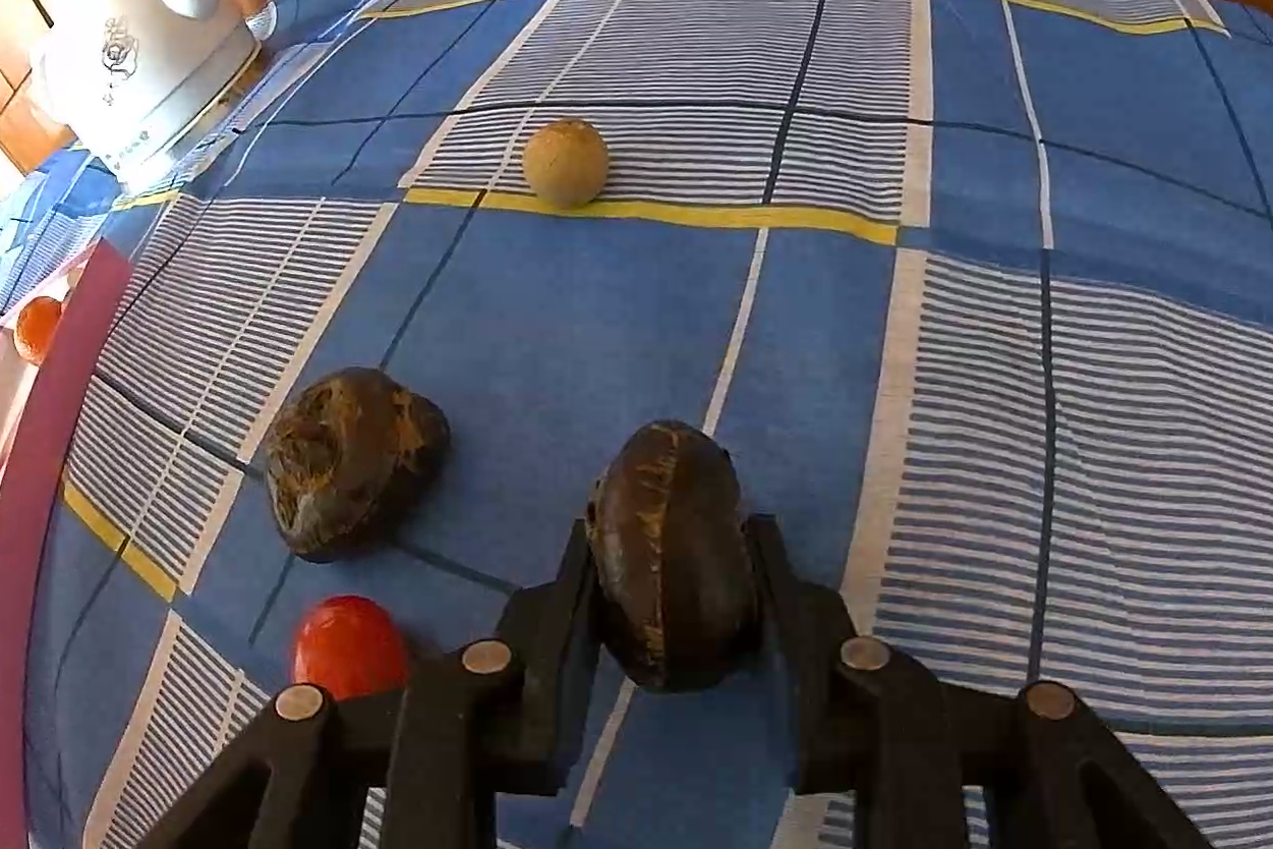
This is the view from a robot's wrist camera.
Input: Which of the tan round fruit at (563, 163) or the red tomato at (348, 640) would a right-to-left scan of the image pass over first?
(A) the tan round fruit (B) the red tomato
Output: A
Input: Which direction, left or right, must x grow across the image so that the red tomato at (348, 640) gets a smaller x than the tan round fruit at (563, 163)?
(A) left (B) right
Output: B
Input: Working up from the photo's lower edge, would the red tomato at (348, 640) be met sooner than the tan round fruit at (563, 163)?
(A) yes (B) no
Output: A
